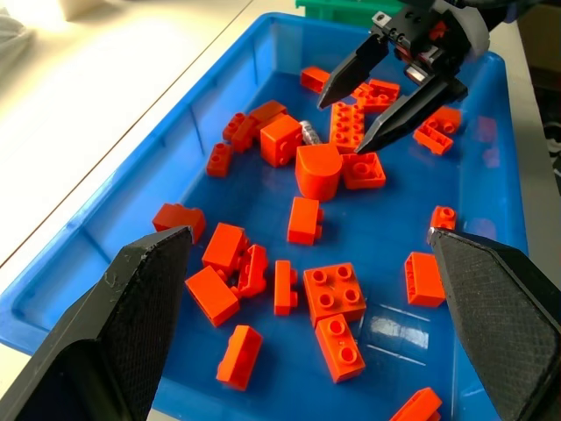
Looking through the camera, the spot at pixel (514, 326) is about 64 mm away.
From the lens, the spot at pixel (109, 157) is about 286 mm away.
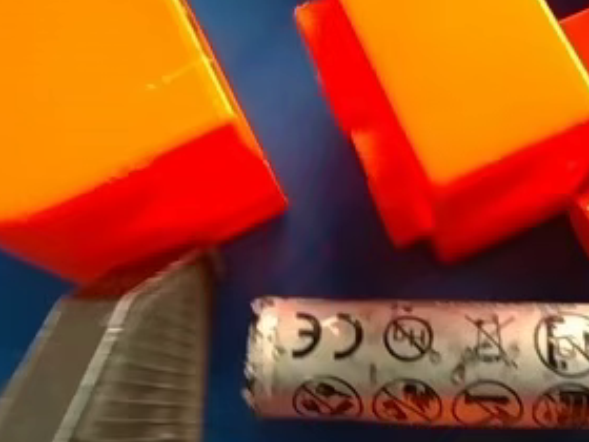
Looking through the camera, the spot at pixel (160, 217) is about 98 mm away.
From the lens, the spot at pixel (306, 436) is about 108 mm away.
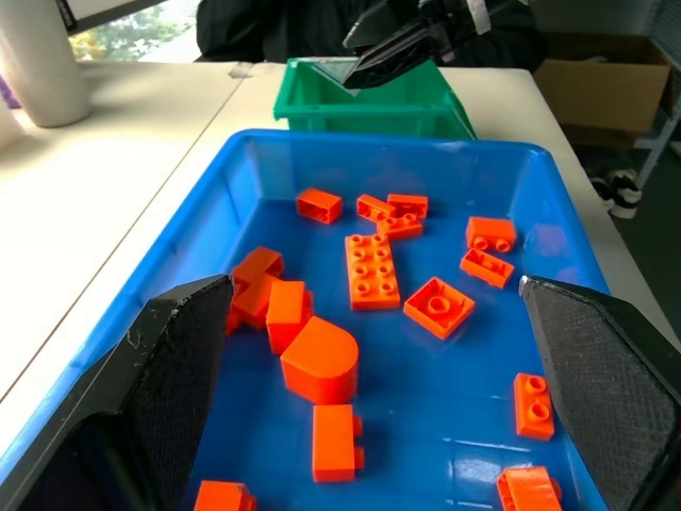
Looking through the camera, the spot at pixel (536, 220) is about 274 mm away.
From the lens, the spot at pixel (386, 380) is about 224 mm away.
